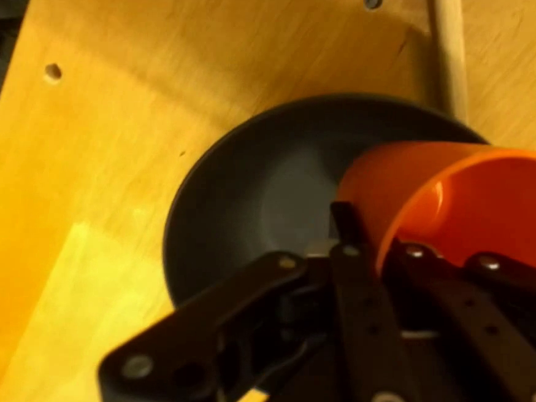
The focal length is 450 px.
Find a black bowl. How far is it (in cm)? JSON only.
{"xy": [281, 203], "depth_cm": 26.9}
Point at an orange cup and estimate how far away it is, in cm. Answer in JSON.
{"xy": [476, 211], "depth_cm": 19.9}
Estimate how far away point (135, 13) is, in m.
0.234
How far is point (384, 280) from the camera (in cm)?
12.8
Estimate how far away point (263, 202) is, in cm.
26.7
